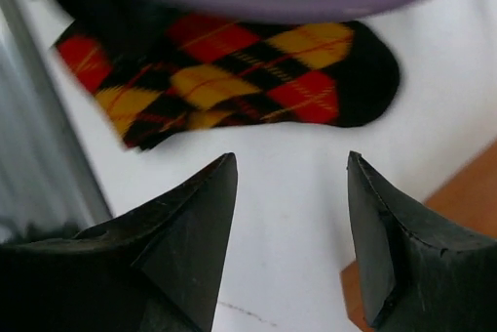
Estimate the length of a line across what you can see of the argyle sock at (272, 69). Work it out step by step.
True size ≈ 18.3 cm
Endpoints: (87, 90), (393, 57)
Apparent size = √((393 - 87)² + (90 - 57)²) = 308 px
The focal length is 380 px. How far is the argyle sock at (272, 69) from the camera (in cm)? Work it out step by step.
Depth = focal length × true size / apparent size = 380 × 18.3 / 308 = 22.6 cm
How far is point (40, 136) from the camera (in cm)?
26.1
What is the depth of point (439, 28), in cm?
25.2
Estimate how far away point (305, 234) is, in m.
0.282
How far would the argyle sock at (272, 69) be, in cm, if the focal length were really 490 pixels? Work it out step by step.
Depth = focal length × true size / apparent size = 490 × 18.3 / 308 = 29.1 cm
